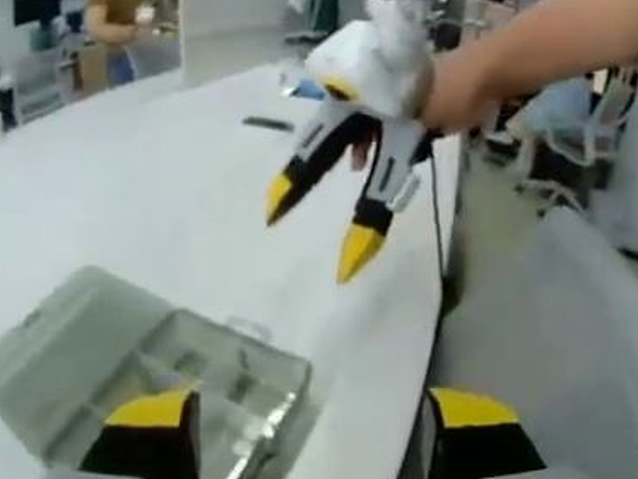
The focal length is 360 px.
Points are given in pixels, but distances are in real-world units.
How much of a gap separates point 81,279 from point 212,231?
6.82 inches

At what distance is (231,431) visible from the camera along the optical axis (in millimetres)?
229

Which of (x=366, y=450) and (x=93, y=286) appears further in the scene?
(x=93, y=286)

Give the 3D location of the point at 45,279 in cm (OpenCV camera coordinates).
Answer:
(-30.9, 4.6, 32.4)

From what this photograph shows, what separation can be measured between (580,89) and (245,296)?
2563mm

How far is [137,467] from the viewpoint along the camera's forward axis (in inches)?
2.46

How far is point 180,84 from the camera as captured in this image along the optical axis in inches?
43.79

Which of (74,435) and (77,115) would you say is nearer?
(74,435)

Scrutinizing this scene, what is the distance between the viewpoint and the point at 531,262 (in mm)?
246

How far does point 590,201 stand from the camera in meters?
2.056

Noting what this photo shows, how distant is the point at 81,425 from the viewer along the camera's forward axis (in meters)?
0.175

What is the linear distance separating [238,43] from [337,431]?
4.524 feet

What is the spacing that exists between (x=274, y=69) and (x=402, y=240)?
1.189 m

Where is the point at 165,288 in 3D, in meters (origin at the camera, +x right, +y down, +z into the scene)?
(-0.154, 0.049, 0.340)

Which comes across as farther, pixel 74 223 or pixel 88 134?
pixel 88 134

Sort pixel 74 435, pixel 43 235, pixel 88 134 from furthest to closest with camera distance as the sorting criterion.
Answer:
pixel 88 134, pixel 43 235, pixel 74 435

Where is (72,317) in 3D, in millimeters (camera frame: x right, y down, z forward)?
(-225, 72, 273)

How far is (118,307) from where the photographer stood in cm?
28.5

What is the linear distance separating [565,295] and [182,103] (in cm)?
96.3

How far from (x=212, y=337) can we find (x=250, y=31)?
4.545ft

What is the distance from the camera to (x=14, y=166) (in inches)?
22.10

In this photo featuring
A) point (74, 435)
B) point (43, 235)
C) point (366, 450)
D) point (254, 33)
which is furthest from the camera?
point (254, 33)

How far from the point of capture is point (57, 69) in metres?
2.159
